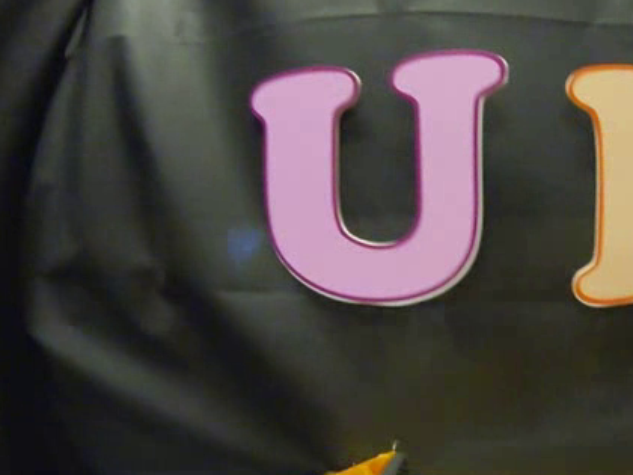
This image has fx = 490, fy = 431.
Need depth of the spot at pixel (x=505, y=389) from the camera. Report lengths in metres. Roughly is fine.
0.53 m.
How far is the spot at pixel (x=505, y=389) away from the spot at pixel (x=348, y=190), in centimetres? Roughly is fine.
33 cm.
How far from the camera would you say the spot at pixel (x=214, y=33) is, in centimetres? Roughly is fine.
62 cm.
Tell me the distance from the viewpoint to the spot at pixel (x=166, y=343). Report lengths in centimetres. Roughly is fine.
69 cm.
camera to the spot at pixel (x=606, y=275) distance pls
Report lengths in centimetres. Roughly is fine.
46 cm.
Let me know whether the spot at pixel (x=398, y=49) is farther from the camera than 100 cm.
No.
